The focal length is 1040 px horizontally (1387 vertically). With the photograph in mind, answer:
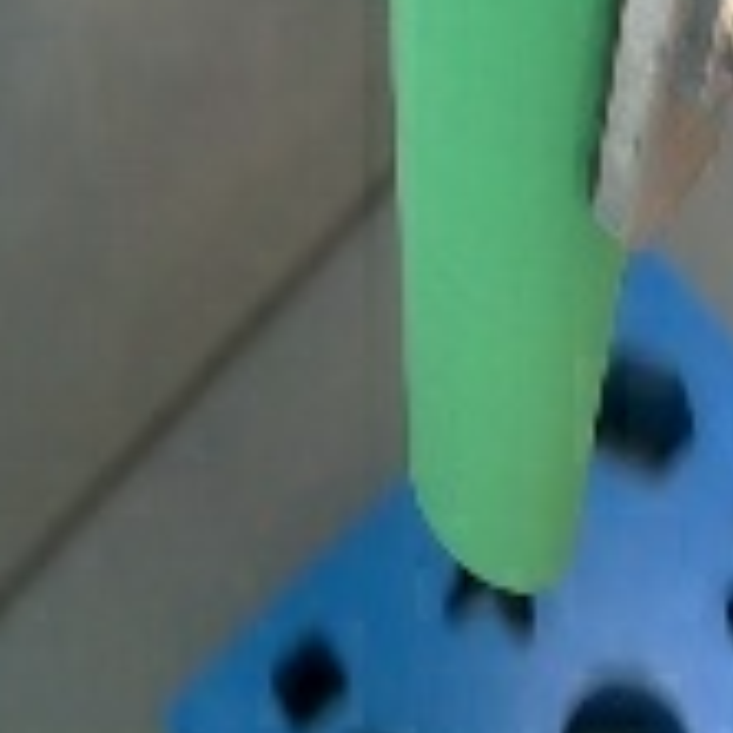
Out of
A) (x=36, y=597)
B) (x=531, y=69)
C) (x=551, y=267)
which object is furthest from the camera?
(x=36, y=597)

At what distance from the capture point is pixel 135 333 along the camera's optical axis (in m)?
0.443

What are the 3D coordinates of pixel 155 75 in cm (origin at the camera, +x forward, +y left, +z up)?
(43.7, 8.8, 9.2)

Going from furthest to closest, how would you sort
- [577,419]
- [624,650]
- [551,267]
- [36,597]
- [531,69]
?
[36,597], [624,650], [577,419], [551,267], [531,69]

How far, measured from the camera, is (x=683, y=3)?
4.49 inches

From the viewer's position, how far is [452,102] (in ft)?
0.501

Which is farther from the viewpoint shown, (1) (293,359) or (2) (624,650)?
(1) (293,359)

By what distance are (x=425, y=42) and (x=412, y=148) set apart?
0.020 metres

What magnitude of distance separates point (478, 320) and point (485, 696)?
0.190m

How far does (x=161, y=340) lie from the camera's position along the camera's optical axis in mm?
448

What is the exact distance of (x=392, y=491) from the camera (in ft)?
1.240

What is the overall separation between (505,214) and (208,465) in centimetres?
30.1

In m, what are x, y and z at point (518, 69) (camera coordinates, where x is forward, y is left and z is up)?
(0.143, -0.022, 0.032)

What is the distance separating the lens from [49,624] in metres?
0.423

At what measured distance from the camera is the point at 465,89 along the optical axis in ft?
0.491

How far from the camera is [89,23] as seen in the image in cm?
42.3

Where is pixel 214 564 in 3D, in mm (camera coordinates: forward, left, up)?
(428, 60, -59)

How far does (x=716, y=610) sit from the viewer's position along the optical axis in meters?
0.350

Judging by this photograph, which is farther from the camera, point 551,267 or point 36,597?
point 36,597

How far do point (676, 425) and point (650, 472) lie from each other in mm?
26

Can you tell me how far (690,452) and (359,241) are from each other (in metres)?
0.179

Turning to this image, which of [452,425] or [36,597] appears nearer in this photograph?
[452,425]

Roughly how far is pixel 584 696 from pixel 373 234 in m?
0.204
